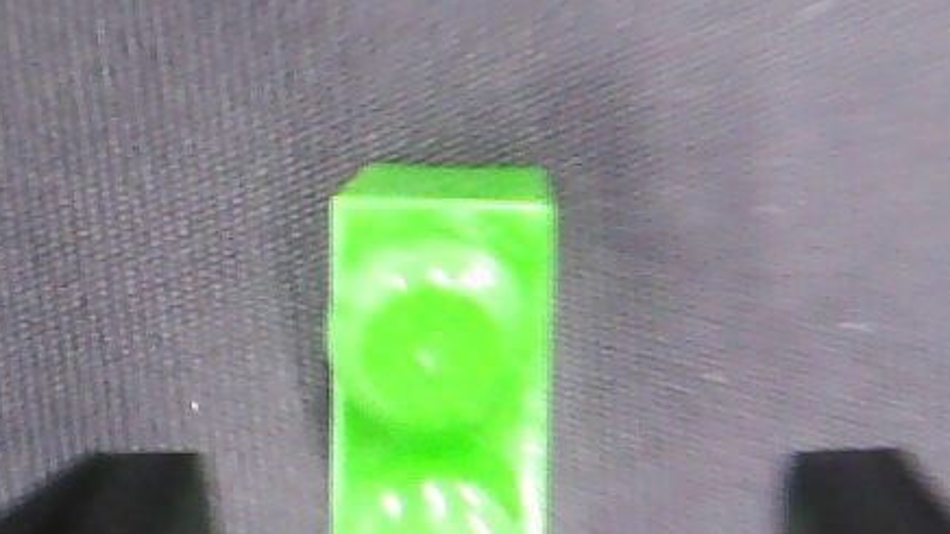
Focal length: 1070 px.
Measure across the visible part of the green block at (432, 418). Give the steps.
Actual span: about 3.1 cm
Edge pixels: (332, 416), (547, 421)
Span in the image = sqrt((547 - 332)^2 + (421 - 416)^2) = 215 px
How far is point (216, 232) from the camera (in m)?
0.186
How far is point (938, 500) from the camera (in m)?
0.096
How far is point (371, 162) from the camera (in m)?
0.183
